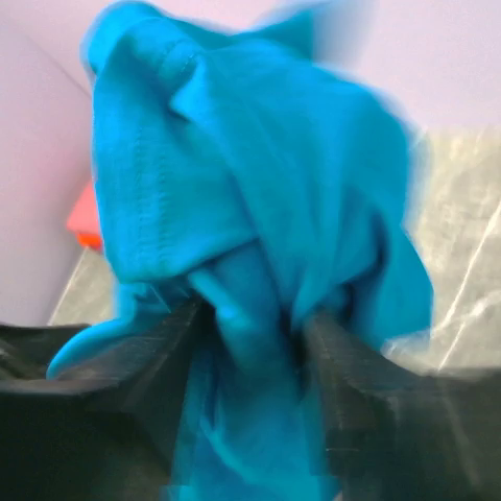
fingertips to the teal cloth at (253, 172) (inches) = 2.0
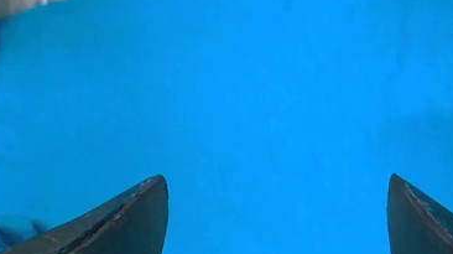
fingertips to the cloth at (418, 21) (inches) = 5.6
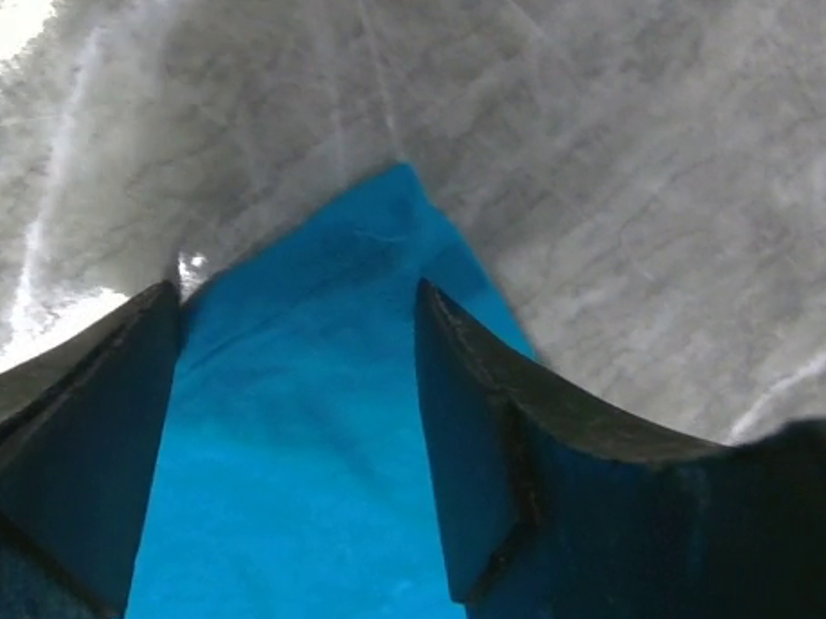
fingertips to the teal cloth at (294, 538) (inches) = 3.0
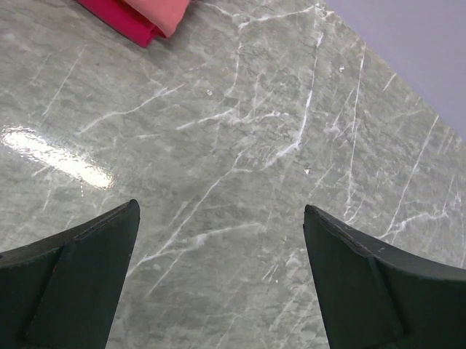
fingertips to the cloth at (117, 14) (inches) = 10.1
